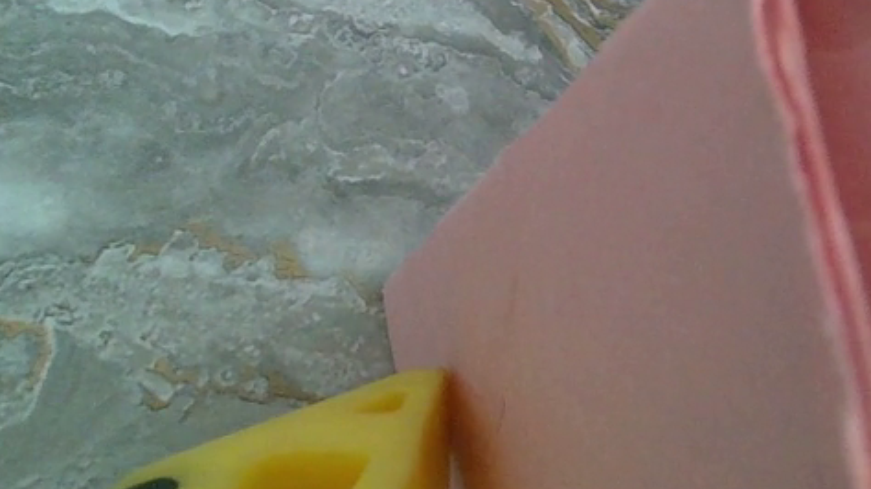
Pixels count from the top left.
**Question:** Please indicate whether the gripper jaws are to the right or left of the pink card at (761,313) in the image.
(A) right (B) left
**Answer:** B

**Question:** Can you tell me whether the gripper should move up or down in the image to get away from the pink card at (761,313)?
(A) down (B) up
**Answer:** A

